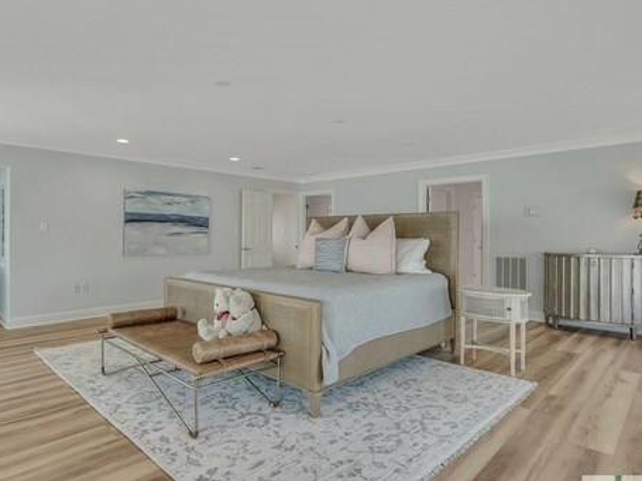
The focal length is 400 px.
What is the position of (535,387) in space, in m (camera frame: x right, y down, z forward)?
(1.54, 1.07, 3.17)

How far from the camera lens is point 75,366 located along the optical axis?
3.18 metres

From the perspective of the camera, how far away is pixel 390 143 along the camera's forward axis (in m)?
5.07

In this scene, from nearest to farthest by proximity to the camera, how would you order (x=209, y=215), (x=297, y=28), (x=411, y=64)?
(x=297, y=28) < (x=411, y=64) < (x=209, y=215)

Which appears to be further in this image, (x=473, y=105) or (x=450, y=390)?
(x=473, y=105)

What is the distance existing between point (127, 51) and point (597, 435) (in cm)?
351

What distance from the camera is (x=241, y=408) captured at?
2.57 meters

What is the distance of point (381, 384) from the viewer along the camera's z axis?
3116mm

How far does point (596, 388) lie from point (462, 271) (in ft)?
15.5

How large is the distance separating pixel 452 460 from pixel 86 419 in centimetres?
208

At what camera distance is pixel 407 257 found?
12.9 ft

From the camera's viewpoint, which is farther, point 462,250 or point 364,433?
point 462,250

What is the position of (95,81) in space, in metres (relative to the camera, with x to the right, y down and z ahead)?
(-1.65, -1.17, 2.76)

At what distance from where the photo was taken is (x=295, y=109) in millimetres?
3595

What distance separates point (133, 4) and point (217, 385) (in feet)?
8.10

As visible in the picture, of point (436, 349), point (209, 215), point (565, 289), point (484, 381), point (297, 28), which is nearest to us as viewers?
point (297, 28)

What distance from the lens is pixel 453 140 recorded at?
496cm

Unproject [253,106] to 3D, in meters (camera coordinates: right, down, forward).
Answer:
(-0.60, -1.17, 3.47)

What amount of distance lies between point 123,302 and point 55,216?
1494 millimetres

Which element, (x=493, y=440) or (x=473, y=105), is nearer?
(x=493, y=440)

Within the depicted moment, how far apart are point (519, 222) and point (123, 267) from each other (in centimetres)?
540

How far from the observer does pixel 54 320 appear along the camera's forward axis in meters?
4.74

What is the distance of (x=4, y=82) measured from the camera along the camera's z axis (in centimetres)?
270
